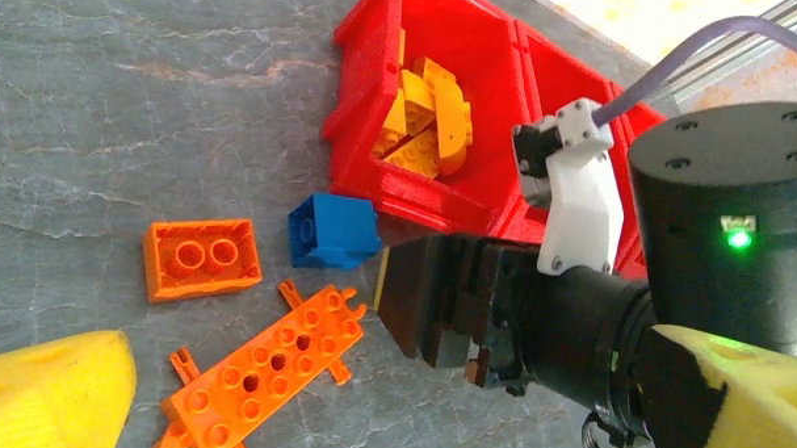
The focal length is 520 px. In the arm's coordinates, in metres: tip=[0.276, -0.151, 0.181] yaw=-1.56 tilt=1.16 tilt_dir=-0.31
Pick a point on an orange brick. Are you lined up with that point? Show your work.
Orange brick: at (201, 259)
Going straight down, the gripper lands at: (138, 443)
Offset right in the image: about 0.004 m
Offset up in the image: about 0.074 m
Image right, in the arm's axes = (cos(yaw), sin(yaw)) = (cos(-1.56), sin(-1.56)) = (0.011, -1.000)
Image up, in the arm's axes = (-sin(yaw), cos(yaw)) = (1.000, 0.011)
Move = offset right * image right + offset up * image up = 0.004 * (0.011, -1.000) + 0.074 * (1.000, 0.011) = (0.074, -0.003) m
Goal = tip + move = (0.276, -0.151) + (0.074, -0.003) = (0.350, -0.154) m
Distance to move = sqrt(0.074^2 + (-0.003)^2) = 0.074 m
Lined up (within 0.02 m)? 0.074 >= 0.02, so no
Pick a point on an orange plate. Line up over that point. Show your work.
Orange plate: at (265, 375)
Going straight down, the gripper lands at: (138, 443)
Offset right in the image: about 0.044 m
Offset up in the image: about 0.030 m
Image right, in the arm's axes = (cos(yaw), sin(yaw)) = (cos(-1.56), sin(-1.56)) = (0.011, -1.000)
Image up, in the arm's axes = (-sin(yaw), cos(yaw)) = (1.000, 0.011)
Move = offset right * image right + offset up * image up = 0.044 * (0.011, -1.000) + 0.030 * (1.000, 0.011) = (0.030, -0.044) m
Goal = tip + move = (0.276, -0.151) + (0.030, -0.044) = (0.306, -0.195) m
Distance to move = sqrt(0.030^2 + (-0.044)^2) = 0.053 m
Already lined up (within 0.02 m)? 0.053 >= 0.02, so no
